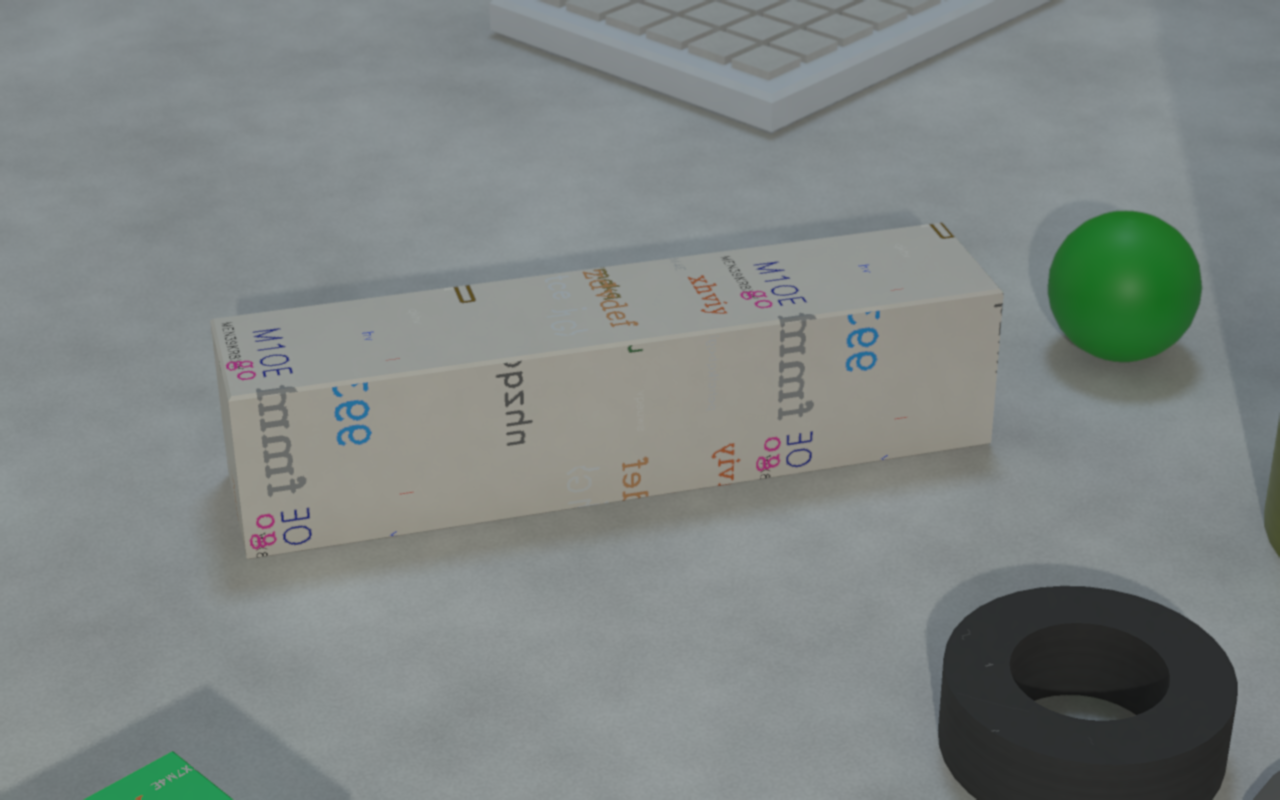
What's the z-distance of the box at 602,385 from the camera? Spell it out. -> fifty-three centimetres
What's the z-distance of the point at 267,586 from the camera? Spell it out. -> fifty-two centimetres
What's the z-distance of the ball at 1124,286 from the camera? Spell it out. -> fifty-eight centimetres
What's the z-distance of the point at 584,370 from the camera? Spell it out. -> fifty-three centimetres
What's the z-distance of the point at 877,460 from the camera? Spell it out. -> fifty-six centimetres
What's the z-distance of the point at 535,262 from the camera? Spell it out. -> sixty-six centimetres
